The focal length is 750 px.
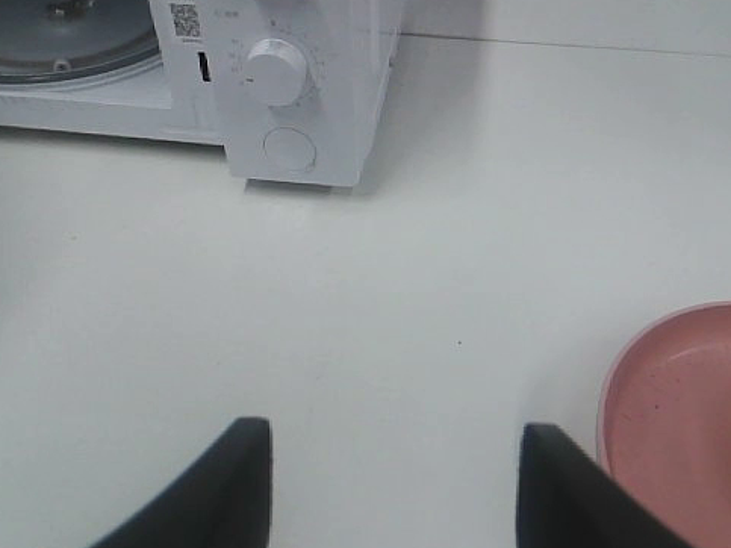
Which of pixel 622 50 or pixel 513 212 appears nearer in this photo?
pixel 513 212

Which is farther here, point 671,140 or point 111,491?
point 671,140

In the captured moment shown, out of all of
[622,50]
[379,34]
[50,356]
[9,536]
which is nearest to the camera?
[9,536]

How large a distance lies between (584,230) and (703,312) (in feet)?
0.339

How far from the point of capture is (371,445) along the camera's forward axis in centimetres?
40.0

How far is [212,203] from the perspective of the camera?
53.6 cm

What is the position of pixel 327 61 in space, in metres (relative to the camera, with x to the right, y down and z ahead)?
(-0.022, -0.125, 0.449)

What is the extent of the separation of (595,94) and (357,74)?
23.5cm

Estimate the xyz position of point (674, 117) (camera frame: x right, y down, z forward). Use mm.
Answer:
(238, -121, 577)

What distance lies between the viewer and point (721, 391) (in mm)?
410

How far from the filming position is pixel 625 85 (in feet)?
2.005

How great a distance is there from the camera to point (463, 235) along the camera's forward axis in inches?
19.89

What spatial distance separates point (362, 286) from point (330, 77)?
0.129 meters

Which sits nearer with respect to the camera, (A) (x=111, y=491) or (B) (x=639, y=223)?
(A) (x=111, y=491)

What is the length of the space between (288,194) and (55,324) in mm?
173

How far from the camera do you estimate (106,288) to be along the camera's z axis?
1.599ft

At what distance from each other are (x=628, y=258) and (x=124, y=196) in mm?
348

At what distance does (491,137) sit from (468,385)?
23.1 cm

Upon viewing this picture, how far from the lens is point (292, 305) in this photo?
47.1 centimetres

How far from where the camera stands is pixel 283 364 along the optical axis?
1.441ft

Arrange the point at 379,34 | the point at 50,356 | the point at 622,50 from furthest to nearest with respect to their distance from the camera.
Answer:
the point at 622,50
the point at 379,34
the point at 50,356

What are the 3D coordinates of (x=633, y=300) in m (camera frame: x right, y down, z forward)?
(0.163, 0.016, 0.455)

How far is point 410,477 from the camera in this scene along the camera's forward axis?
1.267ft
